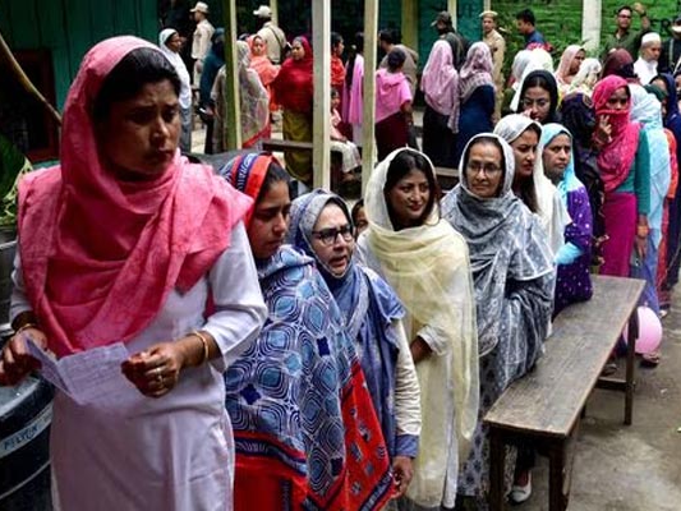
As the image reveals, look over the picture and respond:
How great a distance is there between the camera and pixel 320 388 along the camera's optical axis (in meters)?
2.26

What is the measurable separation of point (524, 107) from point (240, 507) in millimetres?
3805

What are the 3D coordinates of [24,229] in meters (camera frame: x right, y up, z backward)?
(-0.62, 0.05, -1.75)

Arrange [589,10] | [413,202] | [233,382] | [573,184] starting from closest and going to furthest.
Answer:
[233,382]
[413,202]
[573,184]
[589,10]

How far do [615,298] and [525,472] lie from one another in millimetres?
1148

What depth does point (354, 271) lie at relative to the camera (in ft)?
8.81

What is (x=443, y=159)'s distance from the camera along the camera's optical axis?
31.4ft

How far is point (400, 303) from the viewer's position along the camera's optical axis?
2902 mm

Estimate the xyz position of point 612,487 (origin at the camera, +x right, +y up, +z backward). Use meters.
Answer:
(1.32, -1.12, -4.33)

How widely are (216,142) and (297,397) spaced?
288 inches

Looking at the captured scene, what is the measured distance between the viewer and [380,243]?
3.28 m

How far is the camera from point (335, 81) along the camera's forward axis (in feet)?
33.9

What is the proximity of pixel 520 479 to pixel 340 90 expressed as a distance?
709cm

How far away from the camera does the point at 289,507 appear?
2.19m

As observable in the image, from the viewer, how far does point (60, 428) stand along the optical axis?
1.81 m

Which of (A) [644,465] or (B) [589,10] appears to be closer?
(A) [644,465]

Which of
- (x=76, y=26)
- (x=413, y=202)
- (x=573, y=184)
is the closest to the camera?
(x=413, y=202)

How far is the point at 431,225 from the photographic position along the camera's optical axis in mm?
3225

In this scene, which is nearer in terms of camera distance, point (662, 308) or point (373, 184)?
point (373, 184)

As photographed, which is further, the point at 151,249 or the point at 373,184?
the point at 373,184

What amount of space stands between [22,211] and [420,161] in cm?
171

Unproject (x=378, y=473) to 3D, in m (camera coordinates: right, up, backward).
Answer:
(0.11, -0.64, -2.61)

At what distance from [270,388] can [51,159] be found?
5.05m
